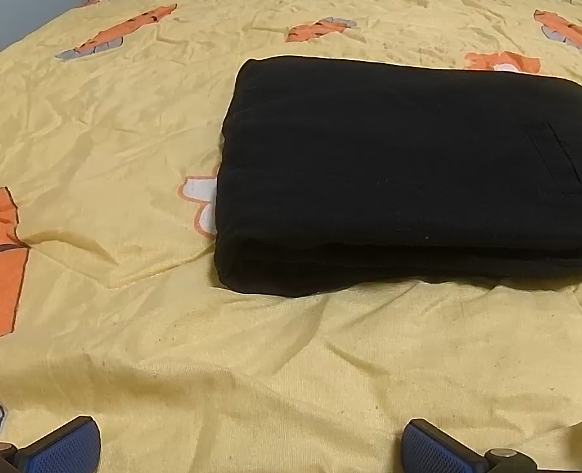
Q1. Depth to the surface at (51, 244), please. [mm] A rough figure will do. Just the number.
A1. 223

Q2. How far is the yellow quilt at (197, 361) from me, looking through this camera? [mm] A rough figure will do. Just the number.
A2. 153

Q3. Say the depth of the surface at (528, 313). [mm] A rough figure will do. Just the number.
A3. 176

